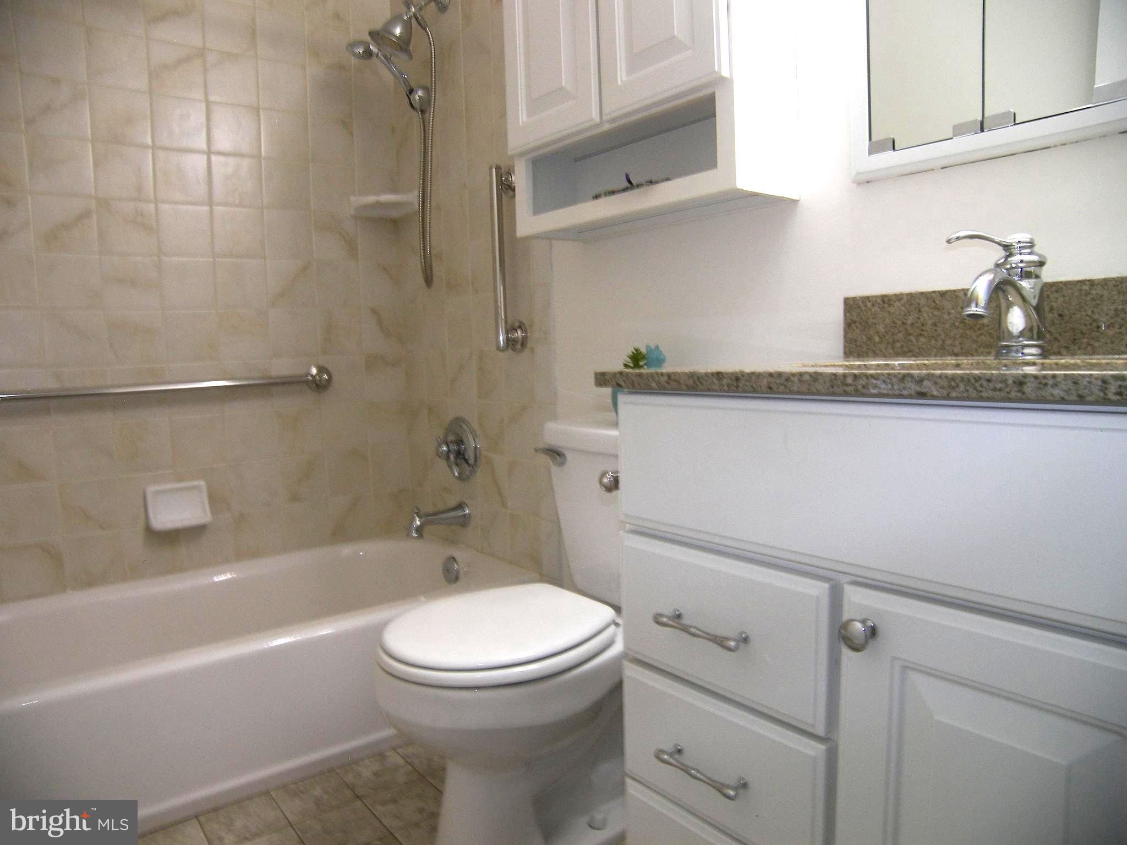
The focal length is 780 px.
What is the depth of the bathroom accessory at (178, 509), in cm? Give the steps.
Edges: (145, 510), (209, 503)
Real span ≈ 18.4 cm
Span in pixels = √((209 - 145)² + (510 - 503)²) = 64 px
Distance from the camera = focal length × real span / span in pixels = 780 × 18.4 / 64 = 224.2 cm
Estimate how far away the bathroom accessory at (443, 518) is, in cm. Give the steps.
Edges: (409, 524), (471, 515)
Real span ≈ 18.4 cm
Span in pixels = √((471 - 409)² + (524 - 515)²) = 63 px
Distance from the camera = focal length × real span / span in pixels = 780 × 18.4 / 63 = 227.8 cm
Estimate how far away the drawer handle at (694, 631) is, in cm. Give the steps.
Edges: (653, 614), (746, 644)
Real span ≈ 10.8 cm
Span in pixels = √((746 - 653)² + (644 - 614)²) = 98 px
Distance from the camera = focal length × real span / span in pixels = 780 × 10.8 / 98 = 86.0 cm
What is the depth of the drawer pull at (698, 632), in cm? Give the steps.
Edges: (653, 613), (746, 644)
Real span ≈ 10.8 cm
Span in pixels = √((746 - 653)² + (644 - 613)²) = 98 px
Distance from the camera = focal length × real span / span in pixels = 780 × 10.8 / 98 = 86.0 cm
